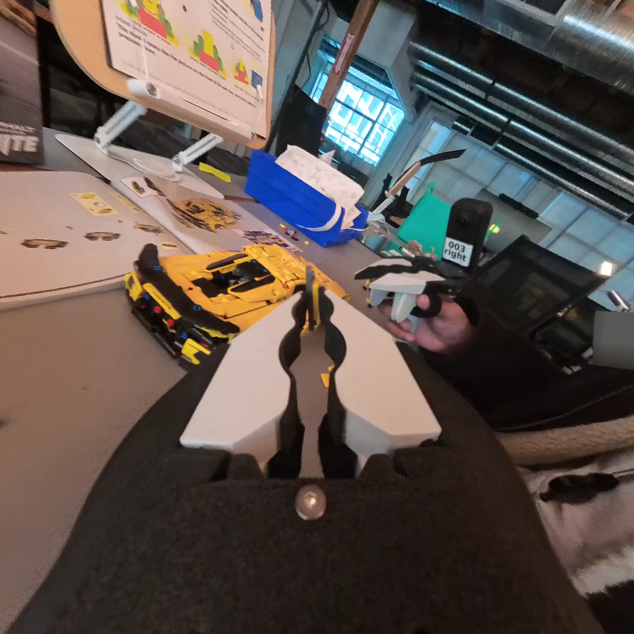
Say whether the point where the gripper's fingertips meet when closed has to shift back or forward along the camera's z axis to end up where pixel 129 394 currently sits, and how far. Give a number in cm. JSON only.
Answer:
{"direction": "forward", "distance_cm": 2.4}

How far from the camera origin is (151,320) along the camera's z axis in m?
0.213

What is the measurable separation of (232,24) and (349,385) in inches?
23.34

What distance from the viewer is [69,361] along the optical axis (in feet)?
0.573

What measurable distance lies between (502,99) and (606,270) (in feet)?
11.770

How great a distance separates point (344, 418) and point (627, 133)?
20.334ft

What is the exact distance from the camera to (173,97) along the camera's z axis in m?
0.346

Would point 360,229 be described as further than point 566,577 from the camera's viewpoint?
Yes

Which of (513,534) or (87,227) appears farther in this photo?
(87,227)

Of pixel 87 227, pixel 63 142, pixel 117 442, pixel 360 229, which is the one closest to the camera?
pixel 117 442

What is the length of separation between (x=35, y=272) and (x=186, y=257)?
0.108m

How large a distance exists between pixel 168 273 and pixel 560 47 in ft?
13.572

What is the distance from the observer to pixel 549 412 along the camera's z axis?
31.7 cm

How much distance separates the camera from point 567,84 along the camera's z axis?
3690 mm

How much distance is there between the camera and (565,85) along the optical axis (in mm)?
3715

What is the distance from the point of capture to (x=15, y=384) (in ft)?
0.497

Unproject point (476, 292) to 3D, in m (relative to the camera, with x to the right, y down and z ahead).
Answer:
(0.804, -0.125, 1.339)

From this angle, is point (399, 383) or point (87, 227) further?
point (87, 227)

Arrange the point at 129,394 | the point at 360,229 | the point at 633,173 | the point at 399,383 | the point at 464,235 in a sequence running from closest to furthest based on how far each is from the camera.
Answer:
the point at 399,383 < the point at 129,394 < the point at 464,235 < the point at 360,229 < the point at 633,173

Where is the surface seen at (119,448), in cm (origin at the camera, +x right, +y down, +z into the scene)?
(-4.7, 3.2, 6.4)

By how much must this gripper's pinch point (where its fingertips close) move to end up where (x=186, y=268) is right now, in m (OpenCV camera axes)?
(-0.111, -0.027, 0.074)

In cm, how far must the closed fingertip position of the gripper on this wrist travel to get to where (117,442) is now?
14.4

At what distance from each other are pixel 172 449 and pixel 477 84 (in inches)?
242.83

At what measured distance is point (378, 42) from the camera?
4515 millimetres

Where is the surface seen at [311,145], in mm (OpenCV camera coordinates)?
(-31, -1028, 1591)

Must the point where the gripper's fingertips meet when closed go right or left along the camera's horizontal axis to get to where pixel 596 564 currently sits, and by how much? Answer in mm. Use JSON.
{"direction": "right", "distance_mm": 205}

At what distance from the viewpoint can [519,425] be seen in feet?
1.081
